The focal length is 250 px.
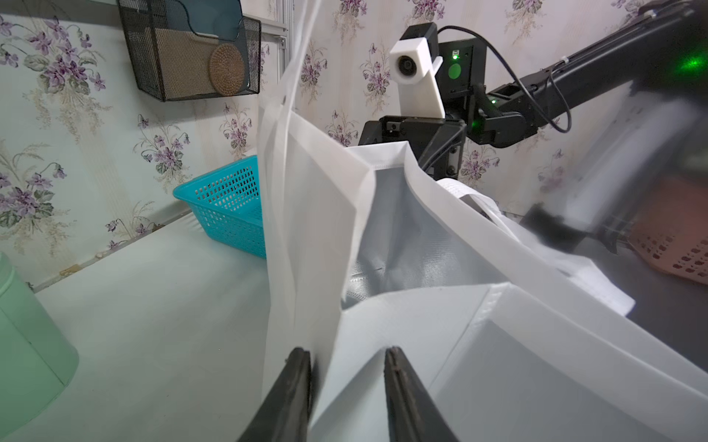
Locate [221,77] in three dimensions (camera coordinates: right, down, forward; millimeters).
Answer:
(-275, -283, 533)

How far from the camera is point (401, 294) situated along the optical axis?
0.084 meters

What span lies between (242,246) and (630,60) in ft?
2.016

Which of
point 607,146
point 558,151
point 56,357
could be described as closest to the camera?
point 56,357

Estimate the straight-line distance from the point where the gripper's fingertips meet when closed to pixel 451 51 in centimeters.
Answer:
32.0

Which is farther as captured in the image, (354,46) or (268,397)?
(354,46)

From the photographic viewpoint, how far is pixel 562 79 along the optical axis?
30.0 centimetres

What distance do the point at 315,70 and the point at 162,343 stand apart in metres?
0.791

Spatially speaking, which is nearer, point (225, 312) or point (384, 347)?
point (384, 347)

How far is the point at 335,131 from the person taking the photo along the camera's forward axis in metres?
0.878

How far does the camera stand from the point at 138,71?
1.413ft

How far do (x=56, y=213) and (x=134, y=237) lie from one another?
128 millimetres

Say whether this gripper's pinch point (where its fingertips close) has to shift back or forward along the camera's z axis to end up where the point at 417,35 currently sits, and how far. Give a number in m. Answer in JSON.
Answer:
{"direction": "forward", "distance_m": 0.136}

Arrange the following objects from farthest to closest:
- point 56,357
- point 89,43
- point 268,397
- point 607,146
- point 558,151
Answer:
point 558,151, point 89,43, point 607,146, point 56,357, point 268,397

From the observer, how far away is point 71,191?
424 mm

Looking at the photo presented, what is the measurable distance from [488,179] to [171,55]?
82.1cm

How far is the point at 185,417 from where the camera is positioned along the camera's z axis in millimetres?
273

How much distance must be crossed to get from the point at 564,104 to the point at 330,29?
67.9 centimetres

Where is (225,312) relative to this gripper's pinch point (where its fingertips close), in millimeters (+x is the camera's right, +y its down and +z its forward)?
(-192, 87, 289)

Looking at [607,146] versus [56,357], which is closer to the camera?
[56,357]

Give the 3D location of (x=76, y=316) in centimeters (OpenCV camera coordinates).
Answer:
(-38.9, 13.1, 35.3)

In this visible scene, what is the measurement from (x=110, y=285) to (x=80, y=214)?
0.148 metres

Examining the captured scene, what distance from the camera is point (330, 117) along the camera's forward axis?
0.864 meters

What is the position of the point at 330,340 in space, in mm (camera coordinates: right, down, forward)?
(-6, 37, 80)

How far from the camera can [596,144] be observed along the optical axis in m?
0.390

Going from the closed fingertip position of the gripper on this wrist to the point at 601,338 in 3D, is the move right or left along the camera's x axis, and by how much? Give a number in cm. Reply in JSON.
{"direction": "right", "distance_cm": 9.0}

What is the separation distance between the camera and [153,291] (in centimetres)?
40.0
